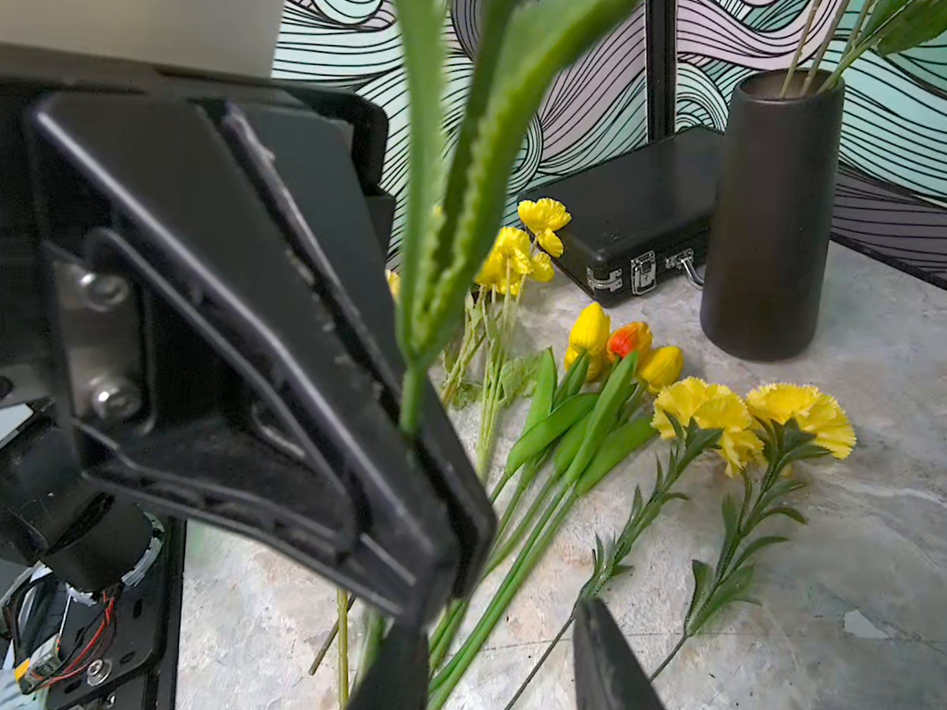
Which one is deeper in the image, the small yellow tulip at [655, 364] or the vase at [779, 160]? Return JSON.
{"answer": "small yellow tulip"}
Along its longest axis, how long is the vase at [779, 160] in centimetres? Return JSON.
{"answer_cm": 20.8}
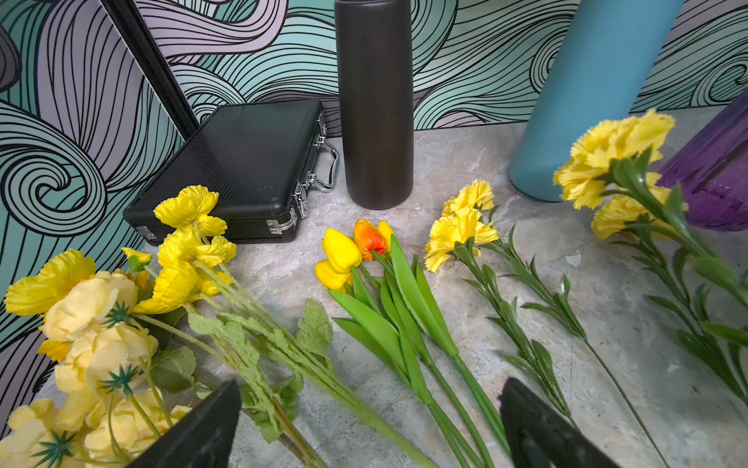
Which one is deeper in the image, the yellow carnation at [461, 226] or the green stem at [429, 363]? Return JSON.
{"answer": "yellow carnation"}
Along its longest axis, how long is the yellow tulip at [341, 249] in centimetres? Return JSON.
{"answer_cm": 4.4}
